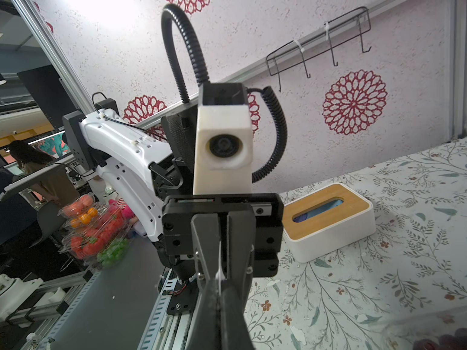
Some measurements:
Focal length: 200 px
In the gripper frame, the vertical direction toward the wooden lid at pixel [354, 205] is down.
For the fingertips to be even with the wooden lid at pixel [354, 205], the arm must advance 29.2 centimetres.
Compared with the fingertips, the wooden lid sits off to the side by 27.6 centimetres to the right.
